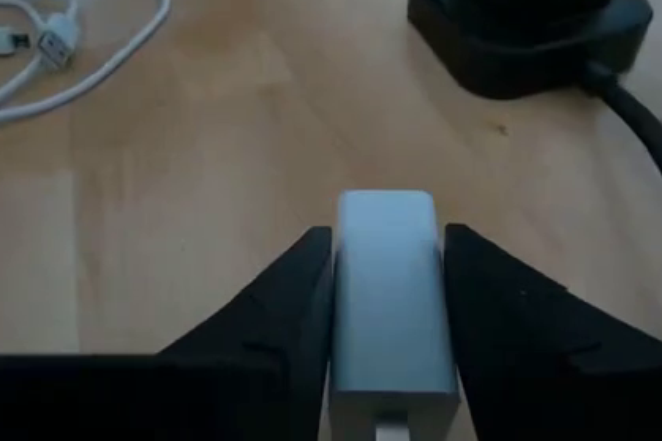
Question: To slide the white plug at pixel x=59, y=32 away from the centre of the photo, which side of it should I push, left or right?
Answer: right

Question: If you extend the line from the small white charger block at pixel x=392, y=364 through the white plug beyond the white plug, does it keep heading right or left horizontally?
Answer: left

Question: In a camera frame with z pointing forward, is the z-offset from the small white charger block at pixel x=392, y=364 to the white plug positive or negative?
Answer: positive

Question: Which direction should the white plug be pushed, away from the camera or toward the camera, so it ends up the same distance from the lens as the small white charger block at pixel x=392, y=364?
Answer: toward the camera

